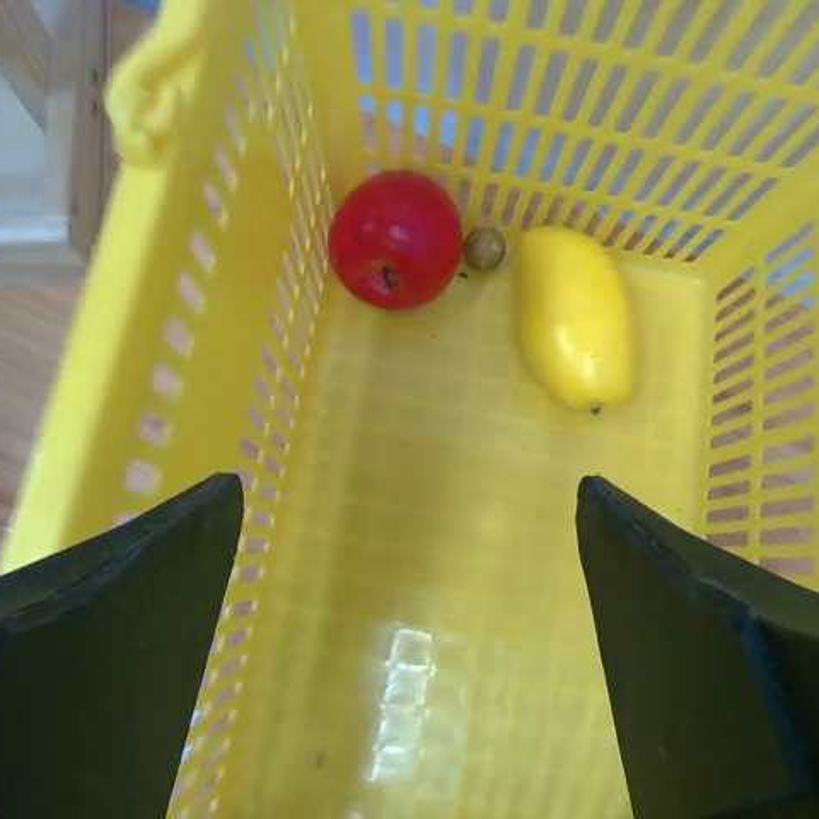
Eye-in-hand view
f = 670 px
Input: If the image is cropped to the columns between its left edge and the yellow fruit at <577, 318>'s center, is the red fruit at <396, 239>'s center inside the crop?
A. no
B. yes
Output: B
Input: If the gripper were lined up over the yellow fruit at <577, 318> but meant to reach the red fruit at <396, 239>, which way should it shift in the image, right or left?
A. left
B. right
Output: A
